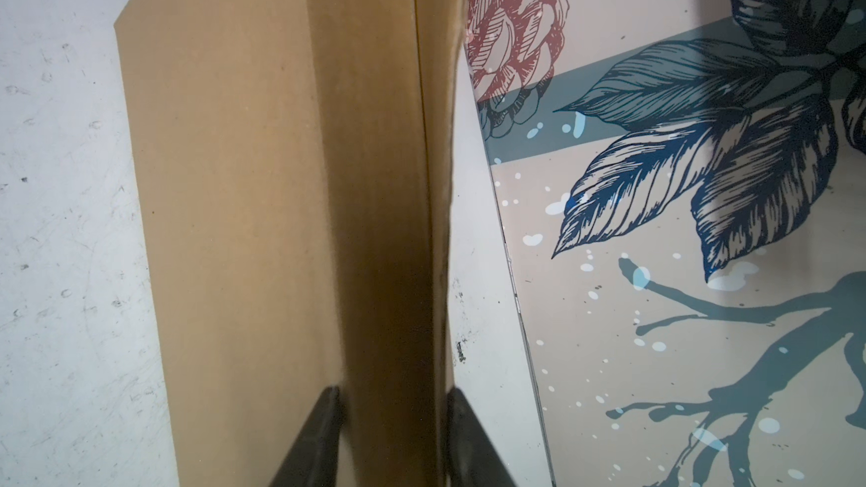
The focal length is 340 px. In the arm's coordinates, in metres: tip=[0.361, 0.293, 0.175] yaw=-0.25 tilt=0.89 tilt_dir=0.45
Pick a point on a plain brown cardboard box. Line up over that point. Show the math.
Plain brown cardboard box: pixel (289, 27)
Where the gripper would land: (388, 404)
Error right in the picture ≈ -0.024 m
Error up in the picture ≈ 0.098 m
Picture right, in the arm's axes = (cos(yaw), sin(yaw)) = (cos(-0.25), sin(-0.25)) = (0.969, -0.247)
Picture up, in the arm's axes = (-sin(yaw), cos(yaw)) = (0.247, 0.969)
Move = error right × picture right + error up × picture up = -0.024 × (0.969, -0.247) + 0.098 × (0.247, 0.969) = (0.001, 0.101) m
Target = tip + move = (0.361, 0.293) + (0.001, 0.101) = (0.362, 0.394) m
Distance to move = √(0.001² + 0.101²) = 0.101 m
Already lined up (within 0.02 m)? 0.101 ≥ 0.02, so no
